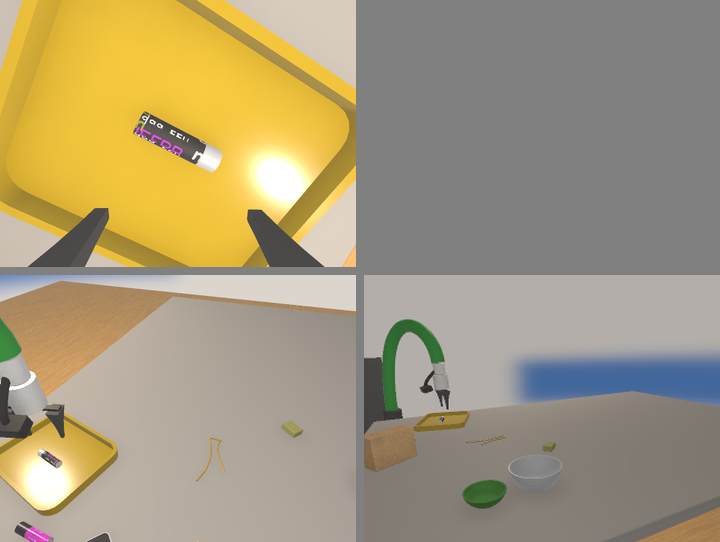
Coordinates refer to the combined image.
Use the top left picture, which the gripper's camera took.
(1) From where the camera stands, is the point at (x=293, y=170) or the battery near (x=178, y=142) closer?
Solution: battery near (x=178, y=142)
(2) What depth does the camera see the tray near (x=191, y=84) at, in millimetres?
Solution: 139
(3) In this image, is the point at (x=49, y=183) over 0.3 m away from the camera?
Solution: no
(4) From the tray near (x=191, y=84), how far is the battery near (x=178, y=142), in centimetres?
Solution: 4.3
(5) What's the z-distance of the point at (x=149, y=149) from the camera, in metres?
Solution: 0.152
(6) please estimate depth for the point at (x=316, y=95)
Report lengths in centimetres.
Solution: 14.0
